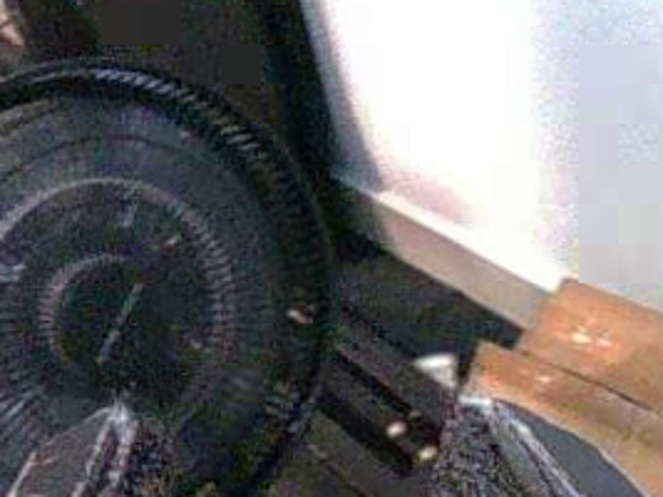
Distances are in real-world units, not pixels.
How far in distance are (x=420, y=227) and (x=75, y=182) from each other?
568mm

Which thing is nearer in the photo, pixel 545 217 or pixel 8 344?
pixel 8 344

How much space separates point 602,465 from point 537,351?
2.594ft

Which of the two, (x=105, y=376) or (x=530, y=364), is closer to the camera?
(x=105, y=376)

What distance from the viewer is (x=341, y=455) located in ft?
3.09

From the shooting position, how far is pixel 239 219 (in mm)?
713

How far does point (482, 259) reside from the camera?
3.617ft

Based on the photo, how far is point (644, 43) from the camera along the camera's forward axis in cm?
77.0

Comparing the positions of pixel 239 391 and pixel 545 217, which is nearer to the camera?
pixel 239 391

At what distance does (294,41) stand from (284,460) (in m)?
0.53

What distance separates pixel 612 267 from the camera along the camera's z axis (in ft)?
3.18

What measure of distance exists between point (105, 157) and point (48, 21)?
31.6 cm

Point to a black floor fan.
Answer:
[93,306]

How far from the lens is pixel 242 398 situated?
0.73m

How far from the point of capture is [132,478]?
0.10 metres

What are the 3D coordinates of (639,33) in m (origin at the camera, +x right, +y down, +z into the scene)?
(0.214, -0.150, 0.767)

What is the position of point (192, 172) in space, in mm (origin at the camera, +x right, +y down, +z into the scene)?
(-95, -51, 693)

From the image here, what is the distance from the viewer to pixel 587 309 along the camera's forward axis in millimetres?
859
